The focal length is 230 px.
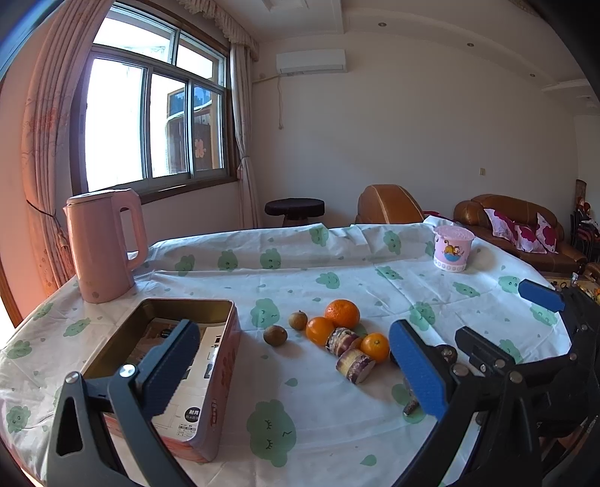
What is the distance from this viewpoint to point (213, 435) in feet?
0.45

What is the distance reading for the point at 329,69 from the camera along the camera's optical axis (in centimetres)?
190.1

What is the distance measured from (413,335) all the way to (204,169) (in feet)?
7.29

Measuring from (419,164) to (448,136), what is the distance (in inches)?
21.54

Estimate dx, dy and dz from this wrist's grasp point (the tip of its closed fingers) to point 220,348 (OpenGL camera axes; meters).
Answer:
(-0.071, -0.055, -0.074)

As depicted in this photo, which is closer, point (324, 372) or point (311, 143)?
point (324, 372)

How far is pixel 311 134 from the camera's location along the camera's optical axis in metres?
2.28

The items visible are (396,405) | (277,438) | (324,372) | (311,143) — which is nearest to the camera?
(277,438)

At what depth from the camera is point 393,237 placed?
50.5 cm

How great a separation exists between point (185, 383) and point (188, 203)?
64.71 inches

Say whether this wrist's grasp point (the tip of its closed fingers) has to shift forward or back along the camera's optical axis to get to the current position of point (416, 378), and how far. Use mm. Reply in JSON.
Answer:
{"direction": "back", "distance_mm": 54}

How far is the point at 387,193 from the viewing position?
141.3 centimetres

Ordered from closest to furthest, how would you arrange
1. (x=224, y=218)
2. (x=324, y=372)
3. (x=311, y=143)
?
(x=324, y=372) < (x=224, y=218) < (x=311, y=143)

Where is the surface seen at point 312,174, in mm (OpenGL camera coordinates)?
(207, 920, -2439)

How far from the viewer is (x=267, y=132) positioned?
234.9cm

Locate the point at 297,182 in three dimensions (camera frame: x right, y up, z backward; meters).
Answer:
(0.048, 0.838, -2.497)

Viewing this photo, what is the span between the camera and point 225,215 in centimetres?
214.5

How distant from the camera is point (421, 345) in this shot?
0.266 feet

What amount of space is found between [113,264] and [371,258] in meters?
0.55

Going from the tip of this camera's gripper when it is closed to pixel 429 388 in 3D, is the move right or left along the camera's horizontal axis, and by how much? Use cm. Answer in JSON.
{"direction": "right", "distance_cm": 5.1}

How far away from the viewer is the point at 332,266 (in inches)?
18.66

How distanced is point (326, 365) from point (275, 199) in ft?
8.21

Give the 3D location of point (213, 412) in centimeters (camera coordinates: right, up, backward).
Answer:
(-6.7, -13.0, -15.0)

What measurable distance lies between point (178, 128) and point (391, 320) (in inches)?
77.23

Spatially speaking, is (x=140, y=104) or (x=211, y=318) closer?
(x=211, y=318)

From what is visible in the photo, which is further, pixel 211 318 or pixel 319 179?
pixel 319 179

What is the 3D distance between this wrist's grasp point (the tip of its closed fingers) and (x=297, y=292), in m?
0.26
